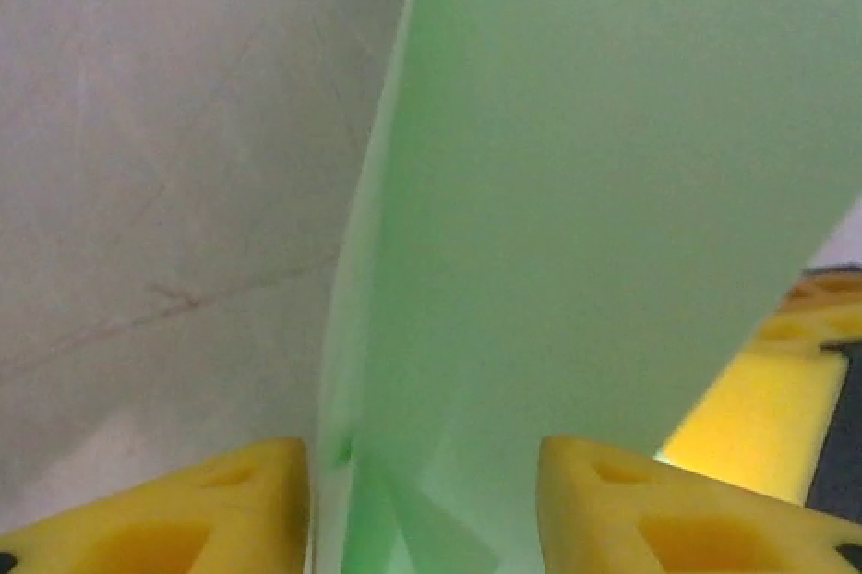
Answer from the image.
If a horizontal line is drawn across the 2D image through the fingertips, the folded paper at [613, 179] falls above it.
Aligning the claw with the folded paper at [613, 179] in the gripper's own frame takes 30 millimeters right and 26 millimeters up.
